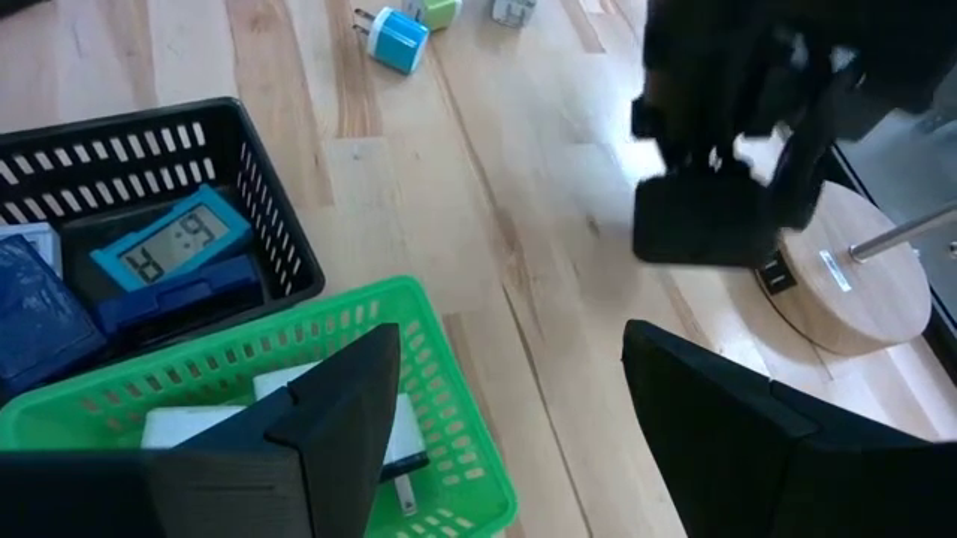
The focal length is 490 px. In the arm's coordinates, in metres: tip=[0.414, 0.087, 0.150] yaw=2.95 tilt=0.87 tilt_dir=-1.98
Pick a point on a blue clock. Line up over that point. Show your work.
Blue clock: pixel (201, 233)
Going straight down, the gripper lands at: (427, 437)
Offset right in the image ≈ -0.119 m
Offset up in the image ≈ 0.092 m
Image right, in the arm's axes = (cos(yaw), sin(yaw)) = (cos(2.95), sin(2.95)) = (-0.982, 0.190)
Image up, in the arm's axes = (-sin(yaw), cos(yaw)) = (-0.190, -0.982)
Move = offset right × image right + offset up × image up = -0.119 × (-0.982, 0.190) + 0.092 × (-0.190, -0.982) = (0.099, -0.113) m
Goal = tip + move = (0.414, 0.087) + (0.099, -0.113) = (0.513, -0.026) m
Length of the move = √(0.099² + (-0.113)²) = 0.150 m
Lined up already (within 0.02 m)? 0.150 ≥ 0.02, so no
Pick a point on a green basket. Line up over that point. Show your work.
Green basket: pixel (84, 411)
Going straight down, the gripper lands at: (427, 437)
Offset right in the image ≈ -0.130 m
Offset up in the image ≈ 0.000 m
Image right, in the arm's axes = (cos(yaw), sin(yaw)) = (cos(2.95), sin(2.95)) = (-0.982, 0.190)
Image up, in the arm's axes = (-sin(yaw), cos(yaw)) = (-0.190, -0.982)
Move = offset right × image right + offset up × image up = -0.130 × (-0.982, 0.190) + 0.000 × (-0.190, -0.982) = (0.128, -0.025) m
Goal = tip + move = (0.414, 0.087) + (0.128, -0.025) = (0.542, 0.062) m
Length of the move = √(0.128² + (-0.025)²) = 0.130 m
Lined up already (within 0.02 m)? 0.130 ≥ 0.02, so no
